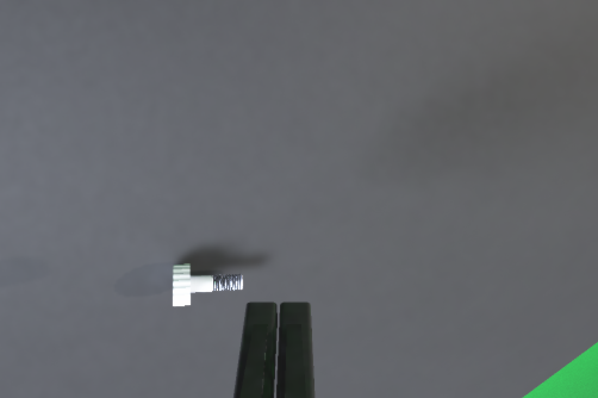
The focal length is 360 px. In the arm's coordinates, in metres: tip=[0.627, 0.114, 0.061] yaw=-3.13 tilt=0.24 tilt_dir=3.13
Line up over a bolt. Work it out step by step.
Bolt: at (199, 284)
Spot straight below the gripper: (250, 207)
Error right in the picture ≈ -0.028 m
Error up in the picture ≈ -0.031 m
Picture right, in the arm's axes = (cos(yaw), sin(yaw)) = (cos(-3.13), sin(-3.13)) = (-1.000, -0.012)
Picture up, in the arm's axes = (-sin(yaw), cos(yaw)) = (0.012, -1.000)
Move = error right × picture right + error up × picture up = -0.028 × (-1.000, -0.012) + (-0.031) × (0.012, -1.000) = (0.028, 0.031) m
Target = tip + move = (0.627, 0.114) + (0.028, 0.031) = (0.655, 0.145) m
Length of the move = √(0.028² + 0.031²) = 0.042 m
Lined up before moving (within 0.02 m)? 0.042 ≥ 0.02, so no
